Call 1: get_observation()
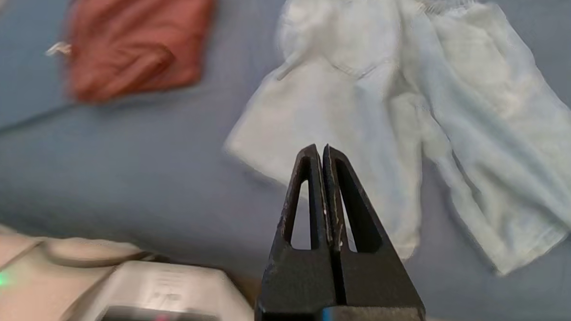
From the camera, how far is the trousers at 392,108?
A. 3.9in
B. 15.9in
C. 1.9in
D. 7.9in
B.
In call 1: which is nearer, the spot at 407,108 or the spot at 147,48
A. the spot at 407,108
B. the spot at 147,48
A.
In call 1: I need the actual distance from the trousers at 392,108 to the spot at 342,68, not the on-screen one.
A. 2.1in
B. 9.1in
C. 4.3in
C.
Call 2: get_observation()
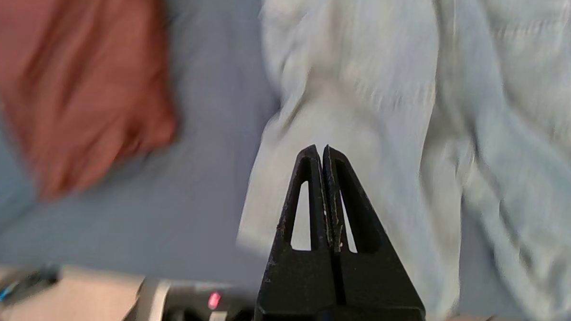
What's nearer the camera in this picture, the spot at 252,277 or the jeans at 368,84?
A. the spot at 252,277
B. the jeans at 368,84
B.
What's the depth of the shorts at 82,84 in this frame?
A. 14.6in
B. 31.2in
A.
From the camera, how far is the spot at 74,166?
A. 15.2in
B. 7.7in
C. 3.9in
A.
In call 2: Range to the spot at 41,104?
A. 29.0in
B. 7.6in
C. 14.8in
C.
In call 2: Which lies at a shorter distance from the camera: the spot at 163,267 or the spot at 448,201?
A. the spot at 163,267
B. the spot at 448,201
B.
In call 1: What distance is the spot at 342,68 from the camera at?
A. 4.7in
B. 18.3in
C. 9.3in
B.
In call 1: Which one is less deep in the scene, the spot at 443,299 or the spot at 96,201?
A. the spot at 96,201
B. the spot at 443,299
B.
